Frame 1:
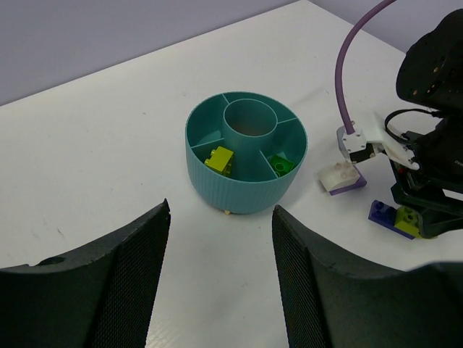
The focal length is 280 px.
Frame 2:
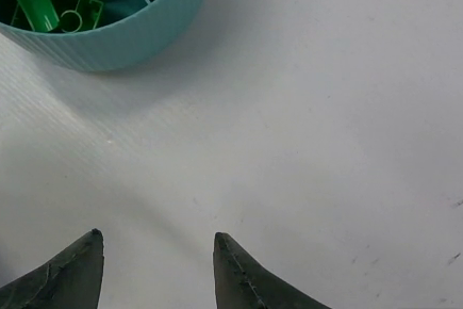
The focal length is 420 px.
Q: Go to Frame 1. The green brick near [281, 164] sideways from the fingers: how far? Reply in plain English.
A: The lateral shift required before the jaws line up with the green brick near [281, 164] is 2.8 in right.
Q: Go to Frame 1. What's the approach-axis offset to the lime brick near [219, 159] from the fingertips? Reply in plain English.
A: Along where the gripper points, the separation between its tips and the lime brick near [219, 159] is 5.3 in.
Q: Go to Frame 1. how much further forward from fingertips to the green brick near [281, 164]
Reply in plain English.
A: The gripper's remaining advance to be level with the green brick near [281, 164] is 6.8 in.
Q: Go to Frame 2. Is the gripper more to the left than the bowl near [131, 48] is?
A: No
